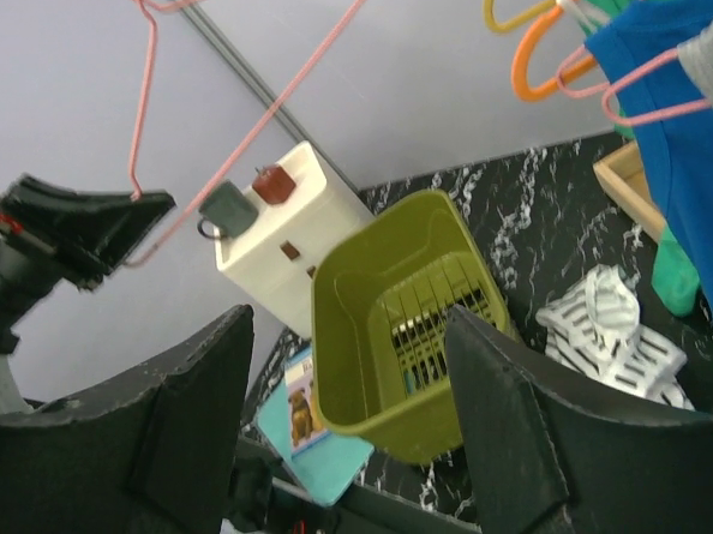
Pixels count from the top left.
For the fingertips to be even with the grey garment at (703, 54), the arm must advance 17.7 centimeters.
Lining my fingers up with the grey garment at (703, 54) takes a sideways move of 20.6 centimeters to the right.
